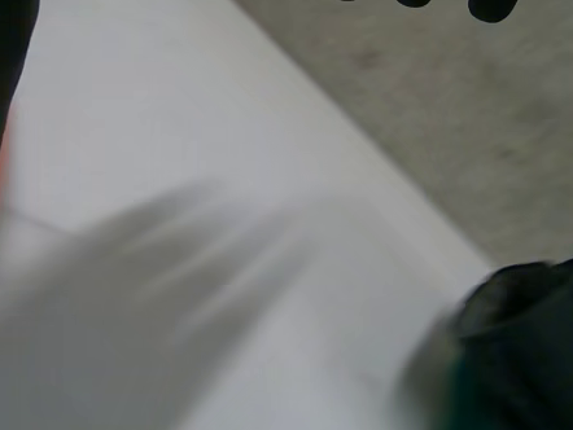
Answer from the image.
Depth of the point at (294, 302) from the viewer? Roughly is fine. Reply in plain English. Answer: Approximately 316 mm.
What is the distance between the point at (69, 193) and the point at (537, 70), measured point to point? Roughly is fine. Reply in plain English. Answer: Approximately 532 mm.
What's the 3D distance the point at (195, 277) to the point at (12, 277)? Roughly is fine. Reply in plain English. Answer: My estimate is 94 mm.
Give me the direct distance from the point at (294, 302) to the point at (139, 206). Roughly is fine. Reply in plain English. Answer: Best guess: 110 mm.
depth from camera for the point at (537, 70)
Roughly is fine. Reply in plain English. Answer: About 578 mm.
